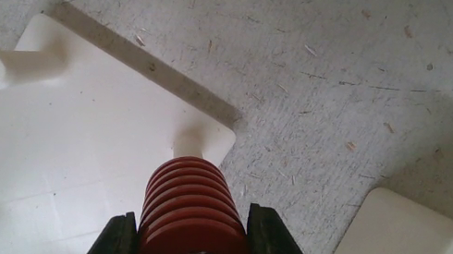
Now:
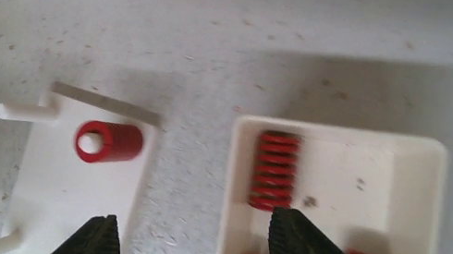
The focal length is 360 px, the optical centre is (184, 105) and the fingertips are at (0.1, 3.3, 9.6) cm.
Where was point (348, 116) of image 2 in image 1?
out of view
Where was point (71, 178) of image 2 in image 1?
[70, 175]
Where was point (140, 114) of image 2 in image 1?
[213, 108]
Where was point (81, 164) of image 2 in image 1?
[91, 157]
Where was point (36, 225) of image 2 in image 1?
out of view
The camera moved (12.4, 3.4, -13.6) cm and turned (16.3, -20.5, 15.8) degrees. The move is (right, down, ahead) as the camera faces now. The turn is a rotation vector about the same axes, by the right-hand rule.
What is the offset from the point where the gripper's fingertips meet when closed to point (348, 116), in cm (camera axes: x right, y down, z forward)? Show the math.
In image 1: out of view, so can't triangulate
Depth ≈ 25.5 cm
Right of the camera ≈ 11.8 cm
Down from the camera ≈ 0.8 cm
Offset = (right, down, depth) - fingertips = (11.8, 0.8, 25.5) - (0.1, 3.3, 9.6) = (11.7, -2.5, 15.9) cm
Is that point where the fingertips would close? no
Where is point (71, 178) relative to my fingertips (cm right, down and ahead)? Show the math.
In image 1: (70, 175)
Lens distortion: small
With the camera's turn undone = (70, 175) rotated by (-16.3, 20.5, -15.8) degrees = (236, 299)
Disparity in x = 236 - 71 = 165 px
Pixels from centre = 236 - 184 = 52 px
Depth = (focal length · move right - pixels from centre · move ahead) / disparity = (360 · 12.4 - 52 · (-13.6)) / 165 = (4464 - (-707.2)) / 165 = 5171.2 / 165 = 31.3 cm
Right of the camera = (x - centre x) · depth / focal length = (71 - 184) · 31.3 / 360 = -9.8 cm
Down from the camera = (y - centre y) · depth / focal length = (178 - 105) · 31.3 / 360 = 6.3 cm
Offset = (right, down, depth) - fingertips = (-9.8, 6.3, 31.3) - (0.1, 3.3, 9.6) = (-9.9, 3.0, 21.7) cm
Is that point where the fingertips would close? no
